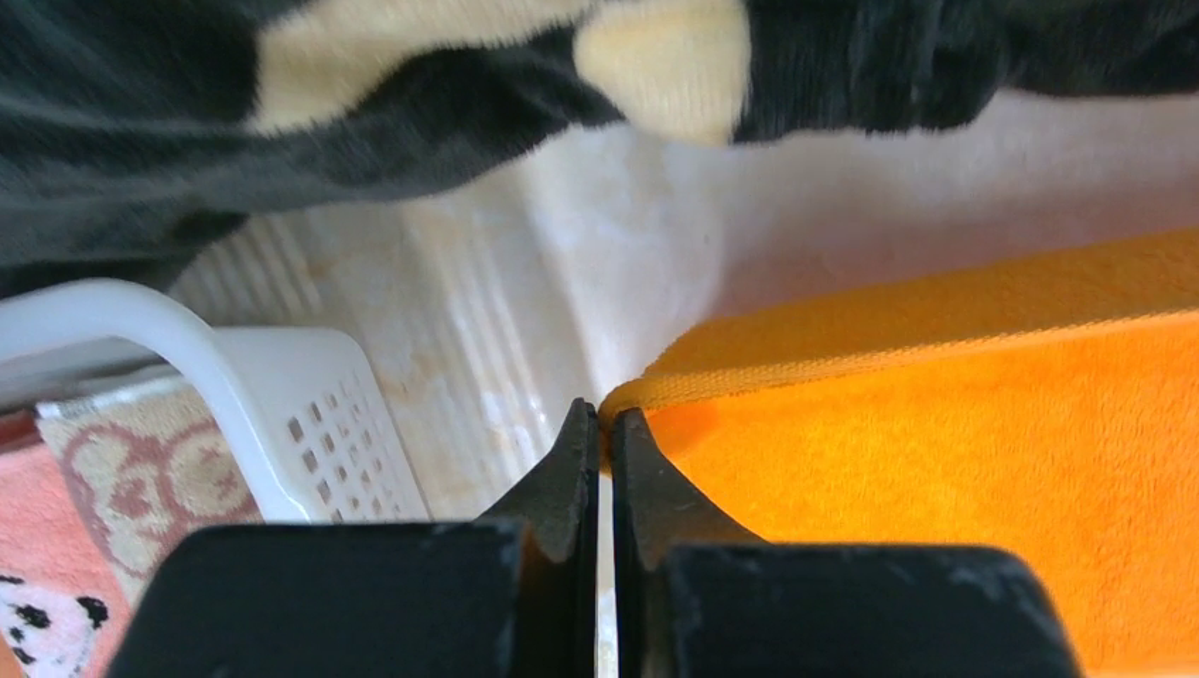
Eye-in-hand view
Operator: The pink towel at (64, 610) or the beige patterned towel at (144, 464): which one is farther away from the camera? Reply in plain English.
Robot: That's the pink towel.
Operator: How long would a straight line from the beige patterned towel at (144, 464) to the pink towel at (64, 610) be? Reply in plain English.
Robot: That's roughly 91 mm.
